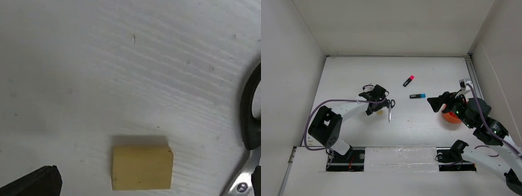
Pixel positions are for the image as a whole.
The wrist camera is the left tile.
> At what distance from the camera does the small yellow eraser at (141, 164) appear? Answer in centimeters. Digits only.
17.2
> Give me the width of the small yellow eraser at (141, 164), please. Answer in centimeters. Digits only.
3.2
